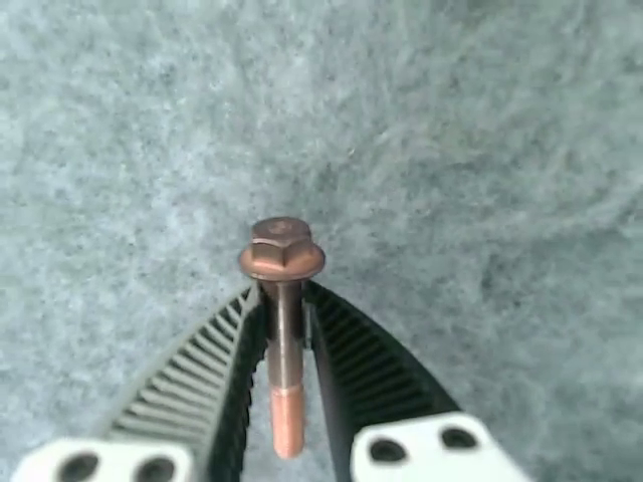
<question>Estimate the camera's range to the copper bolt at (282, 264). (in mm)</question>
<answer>105 millimeters.</answer>
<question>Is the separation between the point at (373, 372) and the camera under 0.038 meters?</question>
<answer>No.</answer>
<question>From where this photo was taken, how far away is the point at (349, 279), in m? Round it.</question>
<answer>0.15 meters.</answer>
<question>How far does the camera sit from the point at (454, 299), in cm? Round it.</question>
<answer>15 centimeters.</answer>
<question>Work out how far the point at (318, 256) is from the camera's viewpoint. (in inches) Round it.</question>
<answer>4 inches.</answer>
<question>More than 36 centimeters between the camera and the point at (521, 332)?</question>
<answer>No.</answer>
